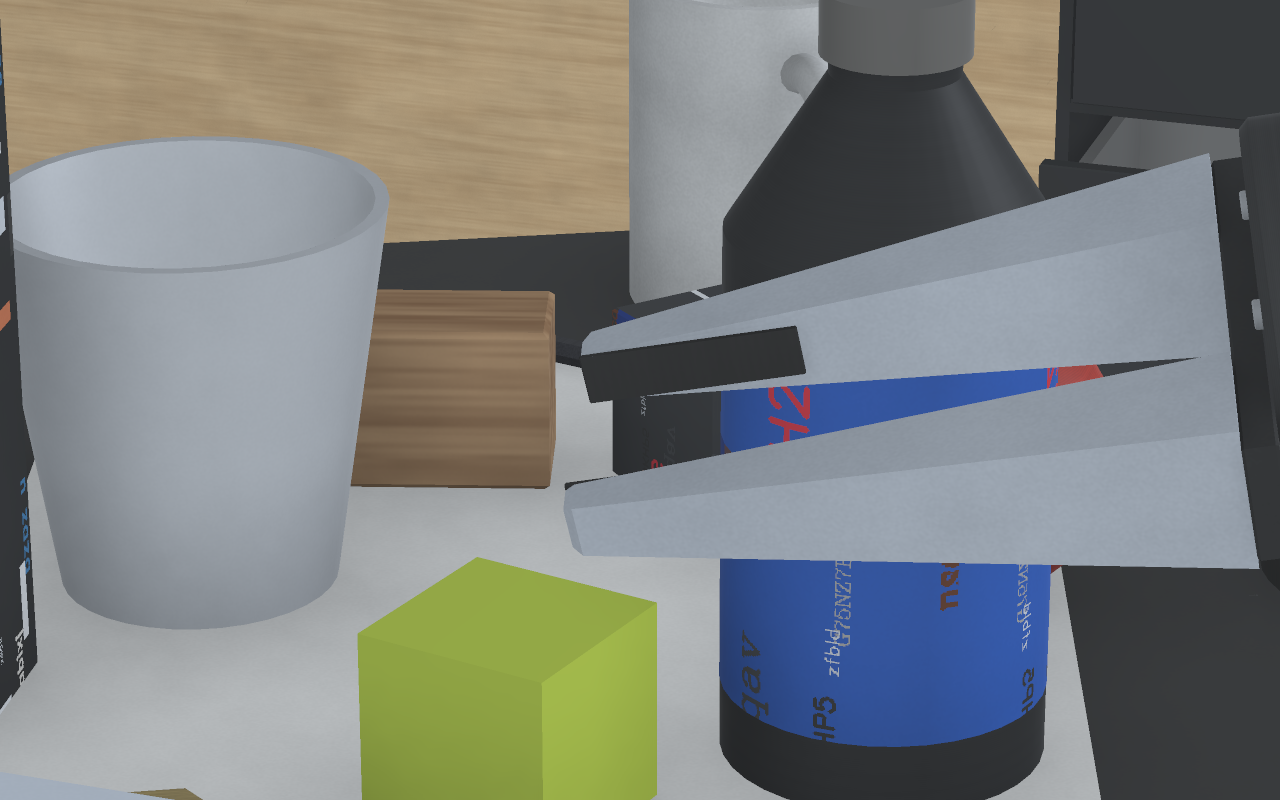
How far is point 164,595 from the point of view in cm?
95.4

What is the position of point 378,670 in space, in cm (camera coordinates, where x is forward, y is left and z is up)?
(85.7, 5.0, -5.2)

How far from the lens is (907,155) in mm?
840

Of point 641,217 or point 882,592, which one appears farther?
point 641,217

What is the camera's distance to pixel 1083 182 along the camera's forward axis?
8.510 ft

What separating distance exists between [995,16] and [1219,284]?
2633mm

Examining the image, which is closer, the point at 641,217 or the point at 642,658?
the point at 642,658

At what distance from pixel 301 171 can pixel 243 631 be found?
10.5 cm

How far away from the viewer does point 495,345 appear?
1014 millimetres

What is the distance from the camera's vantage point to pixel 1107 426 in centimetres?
71.4

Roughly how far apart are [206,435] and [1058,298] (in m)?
0.236

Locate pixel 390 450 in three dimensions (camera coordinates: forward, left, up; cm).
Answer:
(102.5, 5.8, -1.2)

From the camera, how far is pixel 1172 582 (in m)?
0.981

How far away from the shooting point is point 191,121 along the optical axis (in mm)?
3632

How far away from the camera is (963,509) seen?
72.2 cm

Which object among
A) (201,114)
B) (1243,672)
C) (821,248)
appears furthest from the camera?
(201,114)

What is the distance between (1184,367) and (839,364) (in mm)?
76
